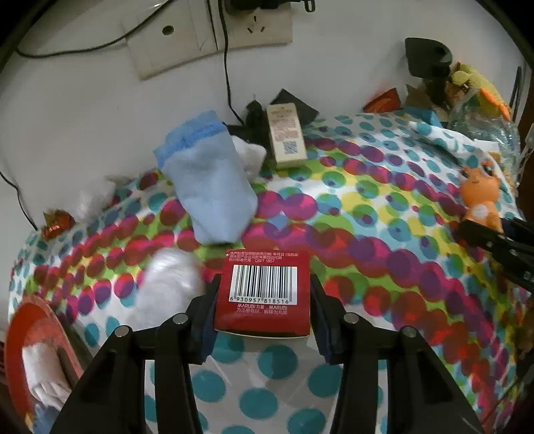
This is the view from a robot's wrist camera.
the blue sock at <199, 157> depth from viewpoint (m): 0.129
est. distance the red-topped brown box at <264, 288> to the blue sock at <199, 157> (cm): 9.5
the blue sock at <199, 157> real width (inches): 2.1
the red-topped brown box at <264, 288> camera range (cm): 9.3
